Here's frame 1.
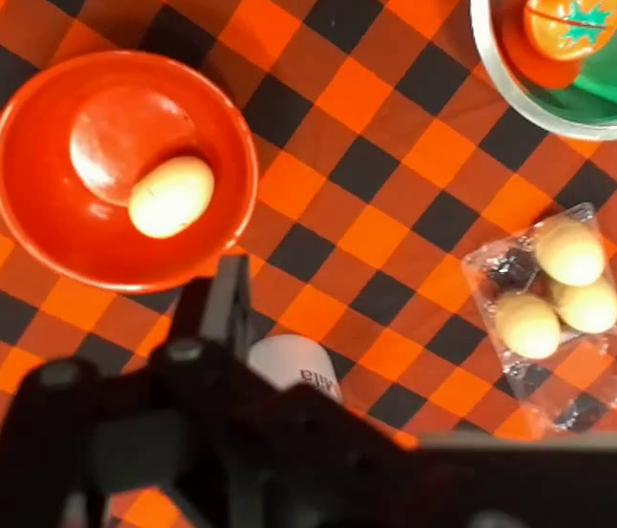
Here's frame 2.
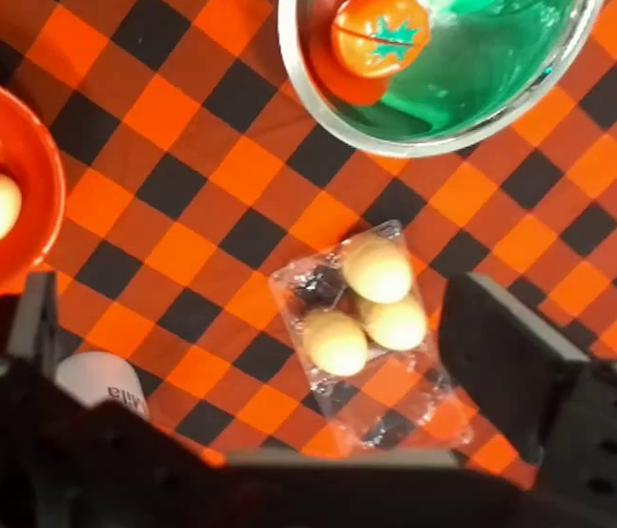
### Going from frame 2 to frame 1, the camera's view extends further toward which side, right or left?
left

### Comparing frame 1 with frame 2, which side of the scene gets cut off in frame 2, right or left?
left

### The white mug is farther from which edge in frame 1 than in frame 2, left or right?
left

